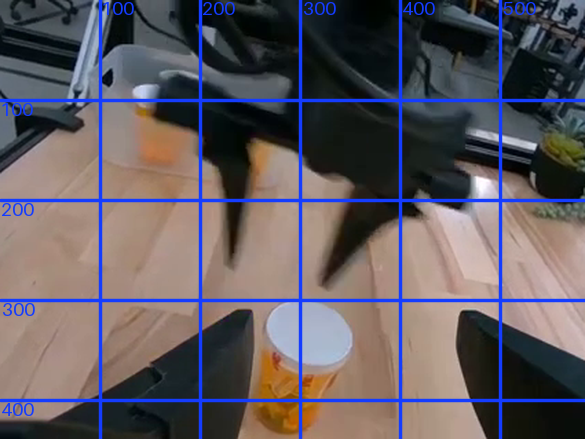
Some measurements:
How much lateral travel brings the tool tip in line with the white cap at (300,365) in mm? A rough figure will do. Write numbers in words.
left: twenty millimetres
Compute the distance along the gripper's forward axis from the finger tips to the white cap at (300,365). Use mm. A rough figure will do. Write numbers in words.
eighty-seven millimetres
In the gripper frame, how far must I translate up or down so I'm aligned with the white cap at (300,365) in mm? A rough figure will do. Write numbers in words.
down: seventy-one millimetres
